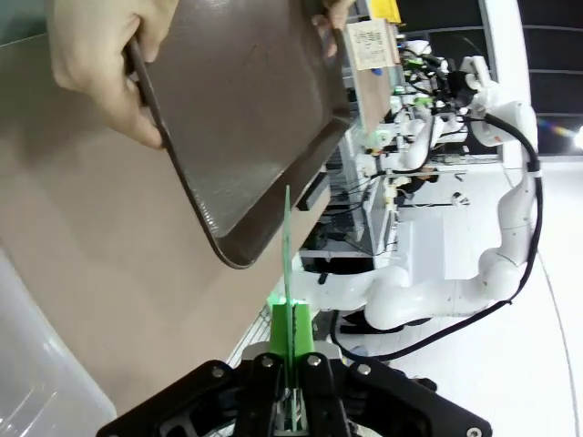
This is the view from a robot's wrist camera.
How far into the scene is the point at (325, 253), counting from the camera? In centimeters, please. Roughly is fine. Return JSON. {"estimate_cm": 237}
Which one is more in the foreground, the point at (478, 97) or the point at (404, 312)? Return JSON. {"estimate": "point at (478, 97)"}
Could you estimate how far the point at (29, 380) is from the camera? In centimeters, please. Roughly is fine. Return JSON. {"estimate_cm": 25}
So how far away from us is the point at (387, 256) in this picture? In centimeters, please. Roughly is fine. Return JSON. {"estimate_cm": 234}
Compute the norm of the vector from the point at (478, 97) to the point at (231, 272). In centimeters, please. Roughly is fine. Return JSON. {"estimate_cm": 67}
